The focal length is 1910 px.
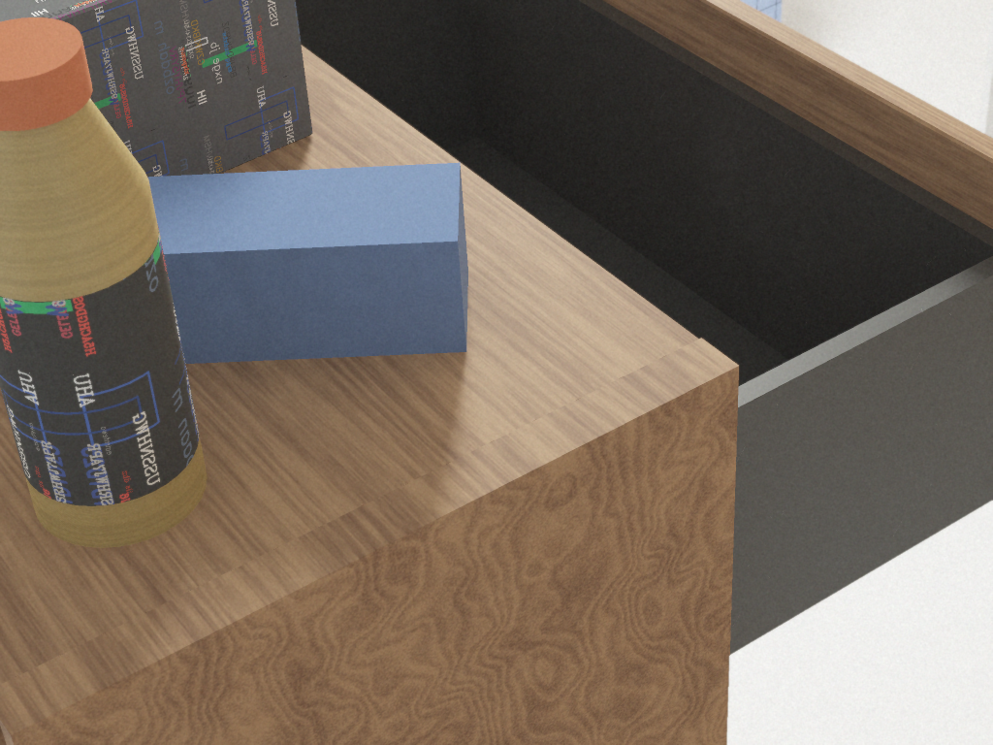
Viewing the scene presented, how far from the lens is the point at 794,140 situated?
74.0 centimetres

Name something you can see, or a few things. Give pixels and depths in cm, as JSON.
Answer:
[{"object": "block", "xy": [316, 262], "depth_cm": 54.4}]

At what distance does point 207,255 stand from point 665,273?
0.35 metres

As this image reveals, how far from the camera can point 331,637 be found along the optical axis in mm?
506

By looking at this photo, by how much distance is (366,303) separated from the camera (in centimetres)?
55.3

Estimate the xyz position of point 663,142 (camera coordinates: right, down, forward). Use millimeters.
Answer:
(72, -99, 818)

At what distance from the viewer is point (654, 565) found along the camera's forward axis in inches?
22.67

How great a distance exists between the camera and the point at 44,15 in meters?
0.58

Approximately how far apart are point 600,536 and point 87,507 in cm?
14.8

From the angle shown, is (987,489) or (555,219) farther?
(555,219)

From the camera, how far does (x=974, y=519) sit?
2554mm

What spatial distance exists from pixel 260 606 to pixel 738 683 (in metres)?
1.93

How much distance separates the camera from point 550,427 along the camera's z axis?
0.53m

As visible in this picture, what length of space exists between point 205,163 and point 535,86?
28.1 centimetres

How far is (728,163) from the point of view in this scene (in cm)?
78.4

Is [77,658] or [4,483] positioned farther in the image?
[4,483]

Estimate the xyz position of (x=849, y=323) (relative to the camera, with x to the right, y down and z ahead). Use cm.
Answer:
(14.0, -1.9, 75.8)

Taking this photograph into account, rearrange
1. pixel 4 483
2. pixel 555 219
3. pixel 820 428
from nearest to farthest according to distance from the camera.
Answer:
pixel 4 483 < pixel 820 428 < pixel 555 219
